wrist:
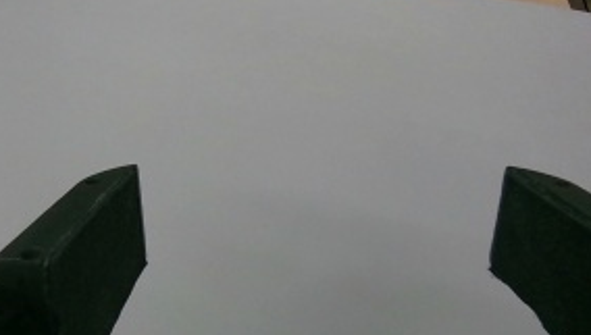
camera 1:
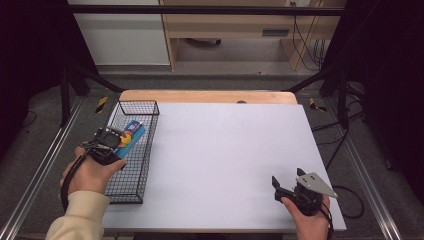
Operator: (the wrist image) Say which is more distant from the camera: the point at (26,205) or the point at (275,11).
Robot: That would be the point at (275,11).
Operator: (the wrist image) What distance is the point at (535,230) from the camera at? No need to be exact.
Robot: It's about 9cm away.
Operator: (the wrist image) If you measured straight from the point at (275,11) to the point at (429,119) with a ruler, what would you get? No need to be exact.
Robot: roughly 16cm
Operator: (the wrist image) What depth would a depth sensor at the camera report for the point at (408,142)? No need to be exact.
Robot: The depth is 25cm.
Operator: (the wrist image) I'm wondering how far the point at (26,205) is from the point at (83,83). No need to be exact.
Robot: Around 10cm, point to point.
